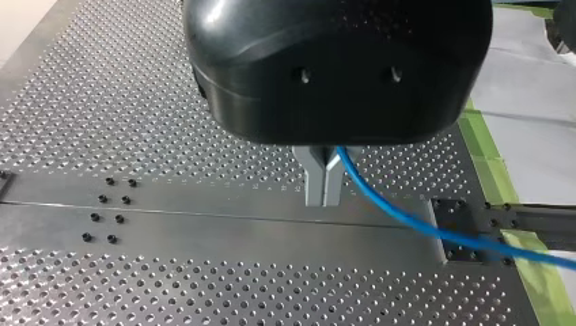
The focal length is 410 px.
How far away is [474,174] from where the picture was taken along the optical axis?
0.633 m

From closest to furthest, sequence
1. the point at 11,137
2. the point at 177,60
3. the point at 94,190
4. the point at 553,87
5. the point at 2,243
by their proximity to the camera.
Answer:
the point at 2,243 < the point at 94,190 < the point at 11,137 < the point at 177,60 < the point at 553,87

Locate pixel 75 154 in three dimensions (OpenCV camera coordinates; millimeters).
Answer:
(-311, -31, 593)

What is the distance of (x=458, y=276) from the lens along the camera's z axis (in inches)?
20.18

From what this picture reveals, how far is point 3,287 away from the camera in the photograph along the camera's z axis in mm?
455

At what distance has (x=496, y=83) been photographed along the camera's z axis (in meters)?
0.814

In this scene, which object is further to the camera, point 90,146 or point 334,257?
point 90,146

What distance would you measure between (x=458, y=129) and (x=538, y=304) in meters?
0.311

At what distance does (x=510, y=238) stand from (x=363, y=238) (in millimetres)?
200

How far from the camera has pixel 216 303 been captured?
0.464m

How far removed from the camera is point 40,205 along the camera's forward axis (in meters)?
0.531

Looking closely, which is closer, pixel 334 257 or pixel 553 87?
pixel 334 257

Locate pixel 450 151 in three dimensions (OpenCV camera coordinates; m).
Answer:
(0.252, -0.039, 0.663)

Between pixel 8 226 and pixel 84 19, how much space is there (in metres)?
0.499

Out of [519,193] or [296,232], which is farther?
[519,193]

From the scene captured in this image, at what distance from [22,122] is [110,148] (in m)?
0.149

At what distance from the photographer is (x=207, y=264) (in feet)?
1.639

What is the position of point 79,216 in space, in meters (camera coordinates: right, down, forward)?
(-0.270, 0.052, 0.525)

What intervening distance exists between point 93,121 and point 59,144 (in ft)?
0.206

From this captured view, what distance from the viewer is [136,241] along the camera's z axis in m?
0.508

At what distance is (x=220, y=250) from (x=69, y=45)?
0.531 meters

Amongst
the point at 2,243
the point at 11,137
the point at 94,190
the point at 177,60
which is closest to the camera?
the point at 2,243

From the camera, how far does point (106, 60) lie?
2.450ft
